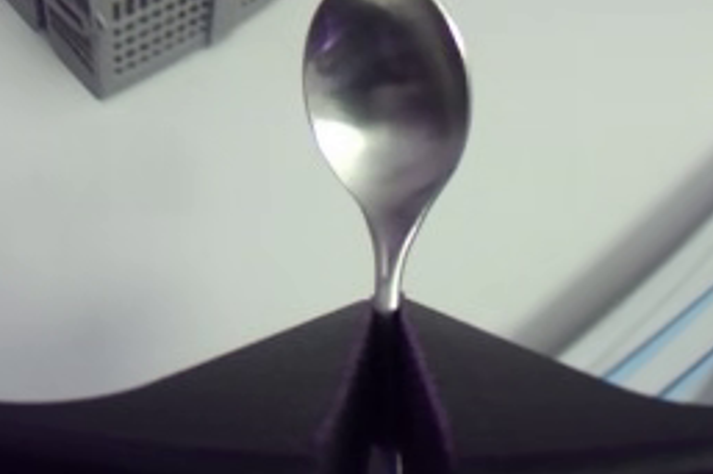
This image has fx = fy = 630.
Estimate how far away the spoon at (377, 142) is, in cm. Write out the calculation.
Actual span ≈ 2.6 cm
Edge pixels: (323, 152), (467, 126)
Apparent span = √((467 − 323)² + (152 − 126)²) = 146 px
Depth = focal length × actual span ÷ apparent span = 630 × 2.6 ÷ 146 = 11.2 cm
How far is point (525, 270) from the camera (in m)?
0.289
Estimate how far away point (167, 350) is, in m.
0.221
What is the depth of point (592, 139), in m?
0.355
